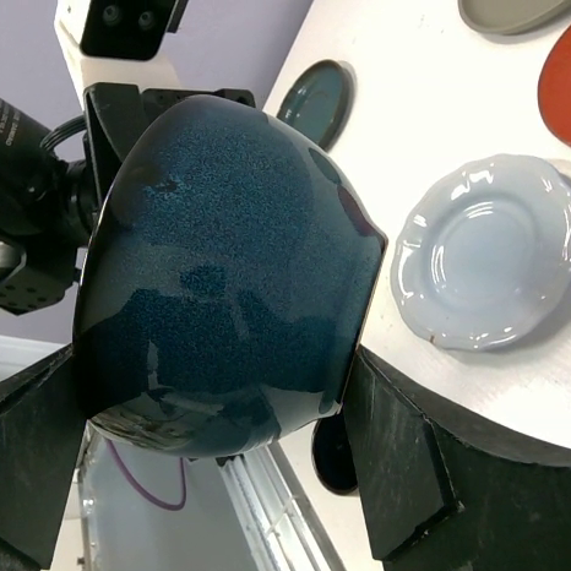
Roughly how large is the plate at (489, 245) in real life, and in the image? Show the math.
Actual size ≈ 14.8 cm
Edge pixels: (411, 329), (562, 178)
Size in the image = sqrt((562 - 411)^2 + (329 - 178)^2) = 214 px
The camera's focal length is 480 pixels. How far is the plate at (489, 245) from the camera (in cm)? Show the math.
Distance from the camera = focal length * actual size / size in the image = 480 * 14.8 / 214 = 33.2 cm
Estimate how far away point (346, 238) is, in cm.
12.8
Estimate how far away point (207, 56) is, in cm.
71.8
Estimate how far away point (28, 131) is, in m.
0.26
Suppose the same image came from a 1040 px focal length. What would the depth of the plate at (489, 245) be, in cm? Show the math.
Distance from the camera = focal length * actual size / size in the image = 1040 * 14.8 / 214 = 71.9 cm
